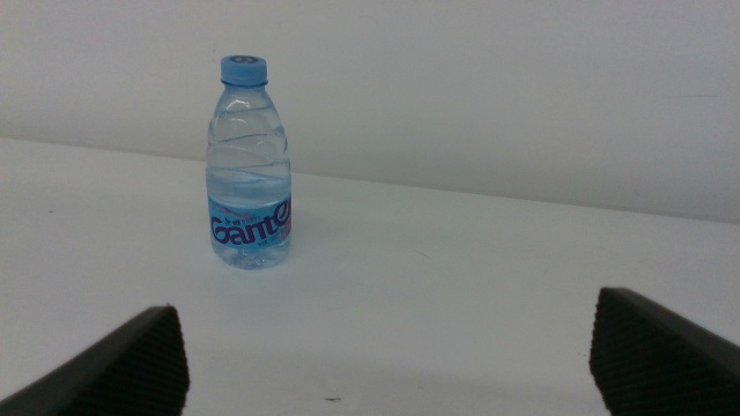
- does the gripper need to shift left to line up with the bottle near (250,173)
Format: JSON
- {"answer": true}
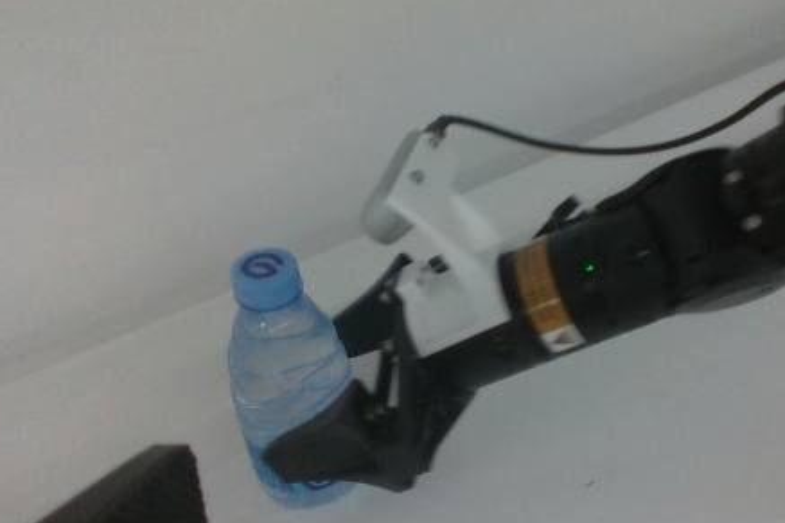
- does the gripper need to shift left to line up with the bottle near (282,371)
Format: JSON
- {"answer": true}
